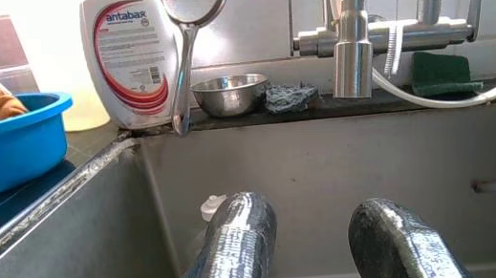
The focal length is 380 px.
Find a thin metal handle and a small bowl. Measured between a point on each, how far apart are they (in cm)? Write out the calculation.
Thin metal handle: pixel (181, 113), depth ≈ 41.5 cm
Small bowl: pixel (233, 96), depth ≈ 40.6 cm
Gap in the image plane ≈ 6.1 cm
Depth gap = 41.5 - 40.6 = 0.9 cm
Total distance = √(gap in the image plane² + depth gap²) = √(6.1² + 0.9²) = 6.2 cm
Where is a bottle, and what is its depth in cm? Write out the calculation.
Pixel: (127, 30)
Edge pixels: (84, 52), (173, 36)
Span in pixels = √((173 - 84)² + (52 - 36)²) = 90 px
Physical span ≈ 9.0 cm
Distance = focal length · physical span / span in pixels = 380 · 9.0 / 90 = 38.0 cm
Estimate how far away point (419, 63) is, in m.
0.431
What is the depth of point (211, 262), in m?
0.065
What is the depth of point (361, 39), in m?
0.224
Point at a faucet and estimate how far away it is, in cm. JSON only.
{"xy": [358, 38], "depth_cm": 22.4}
